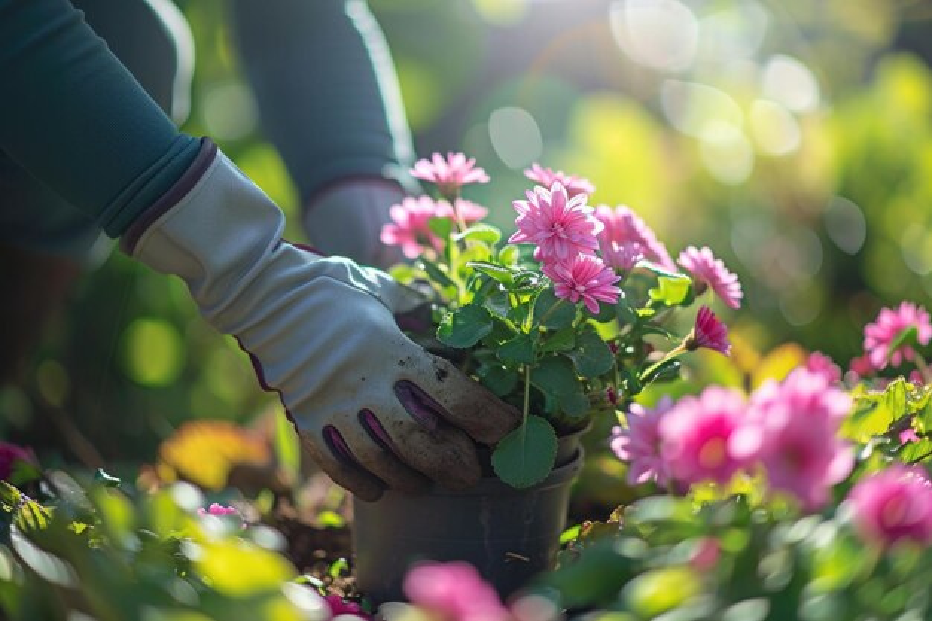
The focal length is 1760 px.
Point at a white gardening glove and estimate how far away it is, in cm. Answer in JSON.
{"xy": [322, 338], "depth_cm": 86.2}
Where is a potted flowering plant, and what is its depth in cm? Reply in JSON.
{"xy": [535, 353], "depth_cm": 84.4}
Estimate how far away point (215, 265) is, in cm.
86.8
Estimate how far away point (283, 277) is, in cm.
87.3
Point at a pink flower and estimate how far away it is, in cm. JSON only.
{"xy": [798, 435], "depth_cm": 65.7}
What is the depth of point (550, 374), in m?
0.84
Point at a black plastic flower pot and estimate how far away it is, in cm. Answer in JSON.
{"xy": [466, 529], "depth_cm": 88.6}
